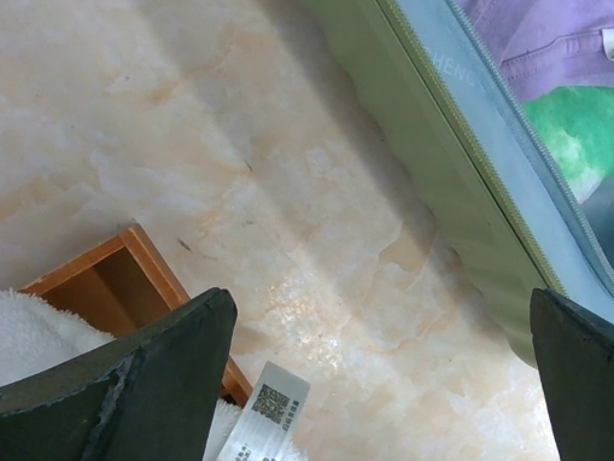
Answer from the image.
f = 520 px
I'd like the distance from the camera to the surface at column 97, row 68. around 28 centimetres
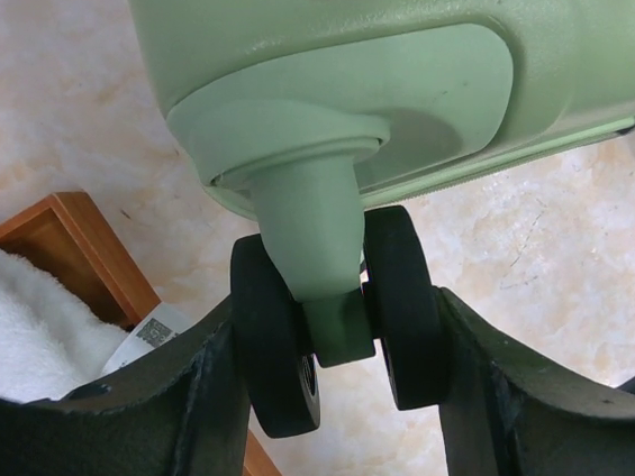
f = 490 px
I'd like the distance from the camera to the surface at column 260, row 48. around 9 centimetres
